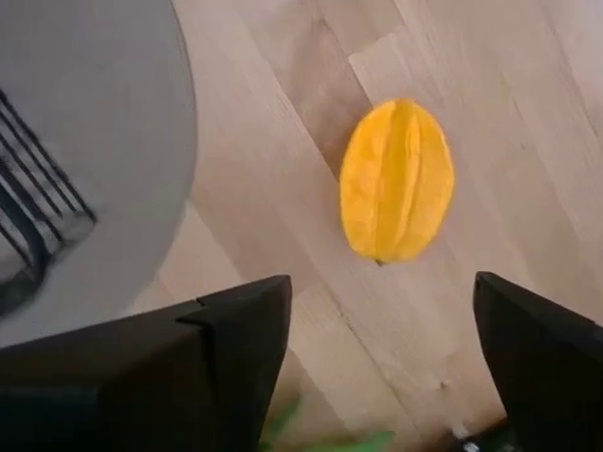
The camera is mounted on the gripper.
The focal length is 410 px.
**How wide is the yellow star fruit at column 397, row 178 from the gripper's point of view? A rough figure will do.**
0.07 meters

